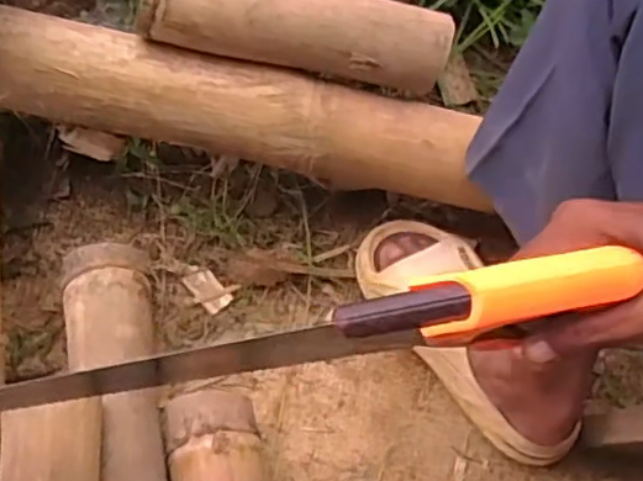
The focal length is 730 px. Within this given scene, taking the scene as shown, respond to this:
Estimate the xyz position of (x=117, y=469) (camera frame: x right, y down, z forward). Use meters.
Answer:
(-0.161, 0.181, 0.564)

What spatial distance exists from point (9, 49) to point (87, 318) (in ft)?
0.77

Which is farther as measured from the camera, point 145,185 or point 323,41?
point 145,185

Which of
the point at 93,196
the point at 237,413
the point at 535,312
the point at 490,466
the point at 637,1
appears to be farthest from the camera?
the point at 93,196

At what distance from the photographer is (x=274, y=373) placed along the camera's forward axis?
698 millimetres

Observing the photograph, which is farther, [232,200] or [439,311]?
[232,200]

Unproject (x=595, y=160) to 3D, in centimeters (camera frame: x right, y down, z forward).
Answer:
(19.1, -5.5, 52.5)

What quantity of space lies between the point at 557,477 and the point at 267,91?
43.9 centimetres

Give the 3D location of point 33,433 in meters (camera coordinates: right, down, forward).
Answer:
(-0.206, 0.138, 0.509)

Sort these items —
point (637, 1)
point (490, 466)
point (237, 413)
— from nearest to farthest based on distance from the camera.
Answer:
1. point (637, 1)
2. point (237, 413)
3. point (490, 466)

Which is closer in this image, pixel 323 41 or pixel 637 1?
pixel 637 1

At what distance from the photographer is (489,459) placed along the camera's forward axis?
2.238 feet

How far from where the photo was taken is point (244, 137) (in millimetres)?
652

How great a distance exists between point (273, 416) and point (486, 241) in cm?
28.5

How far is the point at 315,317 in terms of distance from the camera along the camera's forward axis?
732 mm

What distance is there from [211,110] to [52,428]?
0.30 metres

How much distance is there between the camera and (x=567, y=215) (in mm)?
366

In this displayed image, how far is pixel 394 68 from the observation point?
0.65m

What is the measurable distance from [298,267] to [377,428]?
0.565ft

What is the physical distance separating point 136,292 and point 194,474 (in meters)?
0.17

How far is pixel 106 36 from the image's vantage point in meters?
0.63

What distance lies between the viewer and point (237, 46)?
62.6 cm

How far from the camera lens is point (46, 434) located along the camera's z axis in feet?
1.68
